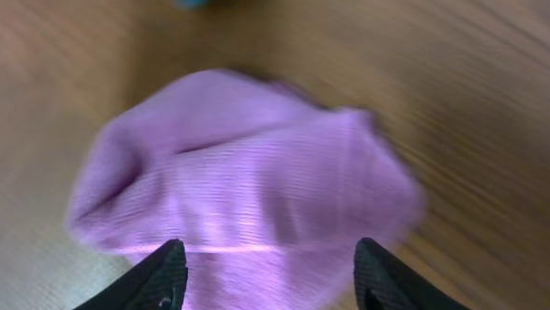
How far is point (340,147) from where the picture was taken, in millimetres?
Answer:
173 mm.
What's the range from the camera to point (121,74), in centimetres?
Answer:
21.7 cm.
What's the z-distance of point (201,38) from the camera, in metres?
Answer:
0.224 m.
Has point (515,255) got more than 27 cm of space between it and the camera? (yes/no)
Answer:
No.
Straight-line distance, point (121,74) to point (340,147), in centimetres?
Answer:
16.4 cm.
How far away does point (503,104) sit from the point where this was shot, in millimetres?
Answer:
213 mm.
